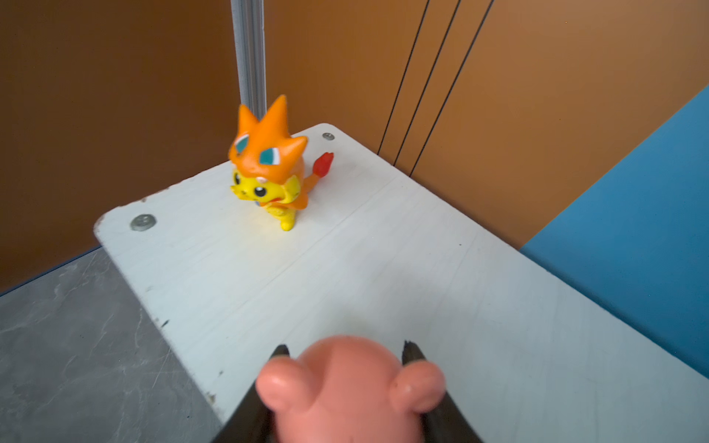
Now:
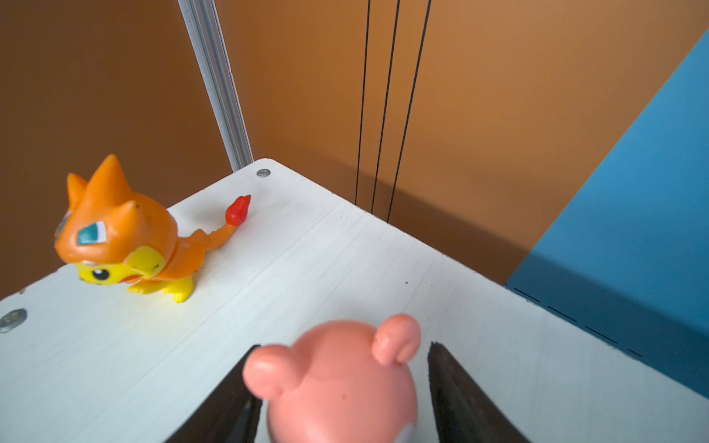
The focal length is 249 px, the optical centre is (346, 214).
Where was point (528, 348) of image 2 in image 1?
[548, 301]
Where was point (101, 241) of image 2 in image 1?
[275, 164]
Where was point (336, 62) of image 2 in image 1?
[383, 45]
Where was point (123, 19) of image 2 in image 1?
out of view
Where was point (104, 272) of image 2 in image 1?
[263, 190]
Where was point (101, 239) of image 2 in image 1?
[275, 162]
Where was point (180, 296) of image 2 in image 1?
[285, 225]
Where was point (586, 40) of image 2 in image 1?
[612, 76]
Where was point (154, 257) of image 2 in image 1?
[297, 186]
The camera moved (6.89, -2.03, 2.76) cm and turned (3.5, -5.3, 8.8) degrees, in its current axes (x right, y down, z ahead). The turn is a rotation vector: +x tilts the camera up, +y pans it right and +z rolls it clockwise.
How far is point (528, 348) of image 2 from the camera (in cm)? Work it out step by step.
Match in image 1: (548, 301)
Lens distortion: small, but non-square pixels can throw off triangulation
Depth by eye ≈ 12.5 cm
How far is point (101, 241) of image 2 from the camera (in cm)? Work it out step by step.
Match in image 1: (275, 164)
Lens distortion: small
Without the rotation = (275, 164) rotated by (-3.5, 5.3, -8.8) degrees = (294, 190)
Parallax in x = 294 - 101 = 193 px
Pixels from centre = 294 - 346 = -52 px
Depth = (focal length × move right - pixels from centre × move ahead) / parallax = (249 × 6.89 - (-52) × 2.76) / 193 = (1715.61 - (-143.52)) / 193 = 1859.13 / 193 = 9.6 cm
